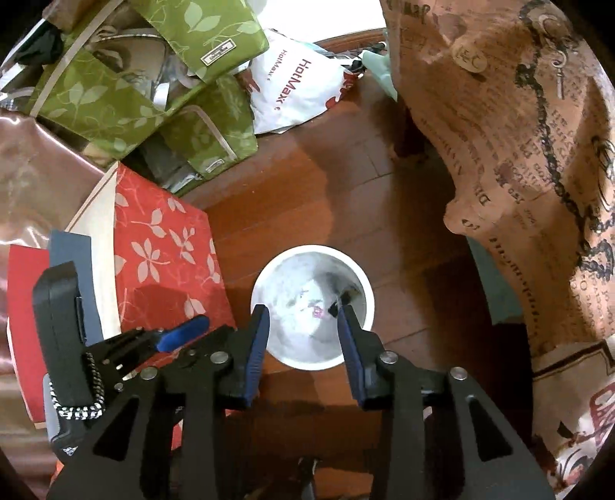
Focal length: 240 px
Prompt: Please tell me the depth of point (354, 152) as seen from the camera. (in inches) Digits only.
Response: 22

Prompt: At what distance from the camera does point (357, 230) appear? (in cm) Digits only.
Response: 52

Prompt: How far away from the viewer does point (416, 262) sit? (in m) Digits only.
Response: 0.47

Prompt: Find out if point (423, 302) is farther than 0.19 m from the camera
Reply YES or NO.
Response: YES

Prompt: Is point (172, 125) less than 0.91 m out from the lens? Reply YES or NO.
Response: YES

